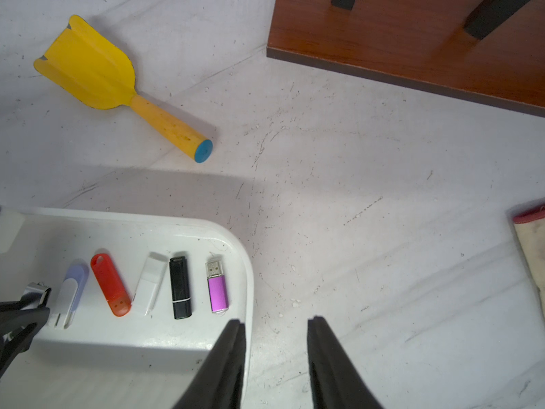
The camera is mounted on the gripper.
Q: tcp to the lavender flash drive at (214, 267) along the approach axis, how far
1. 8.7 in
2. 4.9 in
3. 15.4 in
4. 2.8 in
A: 2.
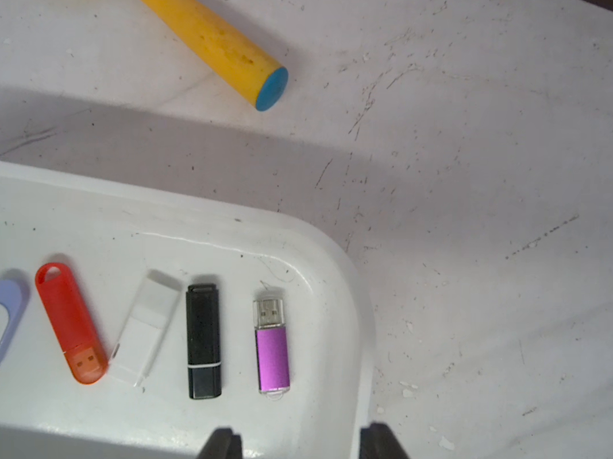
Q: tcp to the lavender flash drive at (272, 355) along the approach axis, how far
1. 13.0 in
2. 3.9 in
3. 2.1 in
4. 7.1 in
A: 2.
